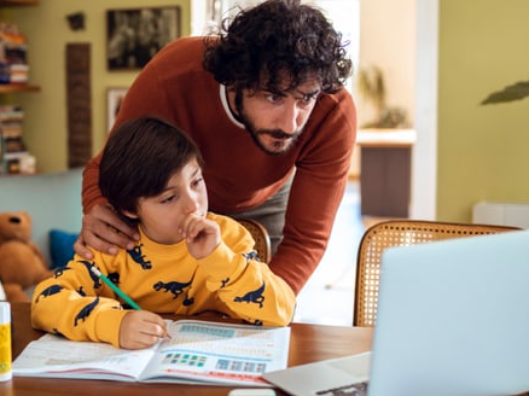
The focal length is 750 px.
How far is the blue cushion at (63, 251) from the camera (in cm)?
313.1
